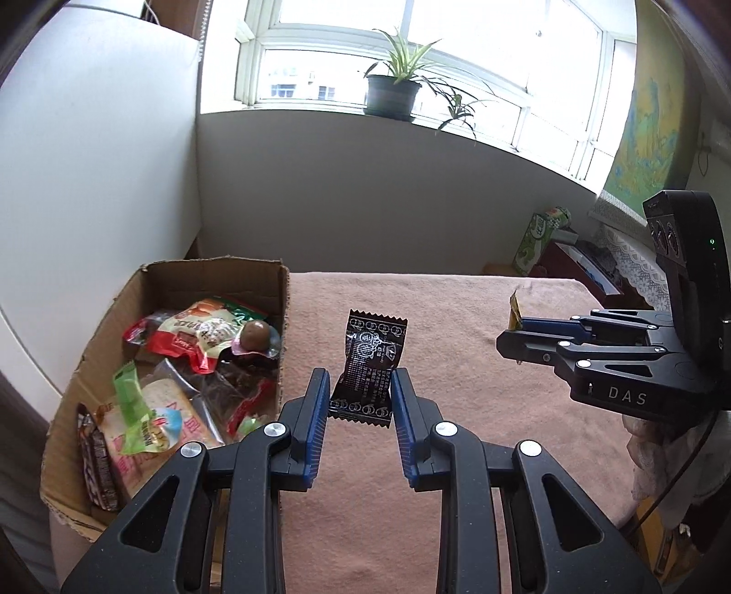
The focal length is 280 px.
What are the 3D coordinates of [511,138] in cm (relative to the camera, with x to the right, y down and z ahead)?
(97.5, -107.0, 140.0)

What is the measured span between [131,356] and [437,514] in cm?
30.0

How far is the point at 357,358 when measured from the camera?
0.124 m

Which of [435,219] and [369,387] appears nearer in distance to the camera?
[369,387]

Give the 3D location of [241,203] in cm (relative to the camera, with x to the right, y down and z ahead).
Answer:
(-32.2, -26.8, 67.4)

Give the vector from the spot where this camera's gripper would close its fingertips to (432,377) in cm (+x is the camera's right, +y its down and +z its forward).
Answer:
(7.0, 3.8, 13.1)

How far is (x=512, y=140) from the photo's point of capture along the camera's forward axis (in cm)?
141.0

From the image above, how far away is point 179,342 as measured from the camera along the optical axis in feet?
0.623

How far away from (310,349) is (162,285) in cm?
17.8

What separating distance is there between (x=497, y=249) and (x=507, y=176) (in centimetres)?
29.2

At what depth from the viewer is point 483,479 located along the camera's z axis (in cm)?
5.5

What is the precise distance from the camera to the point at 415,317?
0.323m

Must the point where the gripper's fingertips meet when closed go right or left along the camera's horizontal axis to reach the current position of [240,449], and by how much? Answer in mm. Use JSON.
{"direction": "left", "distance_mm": 34}

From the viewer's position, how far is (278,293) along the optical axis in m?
0.278

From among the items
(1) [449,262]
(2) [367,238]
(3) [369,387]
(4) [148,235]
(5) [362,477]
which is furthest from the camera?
(1) [449,262]

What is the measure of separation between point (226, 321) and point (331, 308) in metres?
0.122

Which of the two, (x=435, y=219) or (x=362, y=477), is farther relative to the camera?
(x=435, y=219)

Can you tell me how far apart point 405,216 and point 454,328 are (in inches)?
22.29

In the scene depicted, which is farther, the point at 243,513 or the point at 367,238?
the point at 367,238

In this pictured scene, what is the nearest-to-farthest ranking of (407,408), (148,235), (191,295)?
(407,408), (191,295), (148,235)

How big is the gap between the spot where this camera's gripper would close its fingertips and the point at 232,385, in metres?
0.120

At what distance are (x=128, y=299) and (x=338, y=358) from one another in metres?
0.220

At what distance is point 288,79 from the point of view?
103.6 cm

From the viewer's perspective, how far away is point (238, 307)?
0.252 m

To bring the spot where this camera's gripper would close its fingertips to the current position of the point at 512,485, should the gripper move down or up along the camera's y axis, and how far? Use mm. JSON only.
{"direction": "down", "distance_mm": 17}

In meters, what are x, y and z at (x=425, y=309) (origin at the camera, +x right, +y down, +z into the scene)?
(0.079, 0.007, 0.337)

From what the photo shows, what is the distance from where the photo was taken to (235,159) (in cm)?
59.3
